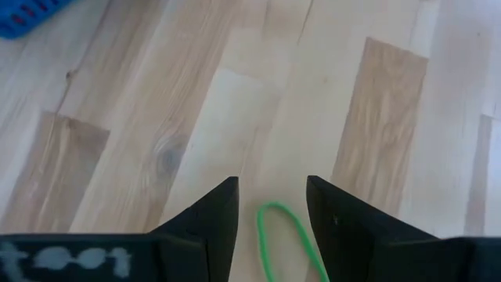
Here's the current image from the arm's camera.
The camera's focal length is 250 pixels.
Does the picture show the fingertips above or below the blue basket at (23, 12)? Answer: The fingertips appear below the blue basket at (23, 12) in the picture.
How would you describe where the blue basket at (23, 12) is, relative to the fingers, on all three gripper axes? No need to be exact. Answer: 14 centimeters to the left, 8 centimeters up and 6 centimeters forward, relative to the hand.
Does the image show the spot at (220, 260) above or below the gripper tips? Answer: In the image, the spot at (220, 260) is below the gripper tips.
